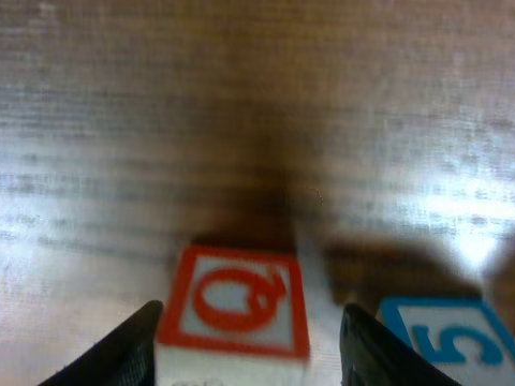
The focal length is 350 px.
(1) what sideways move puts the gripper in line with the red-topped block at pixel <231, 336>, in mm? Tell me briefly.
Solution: Roughly 4 mm to the left.
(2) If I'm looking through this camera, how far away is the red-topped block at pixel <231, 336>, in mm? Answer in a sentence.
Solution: It's 70 mm away.
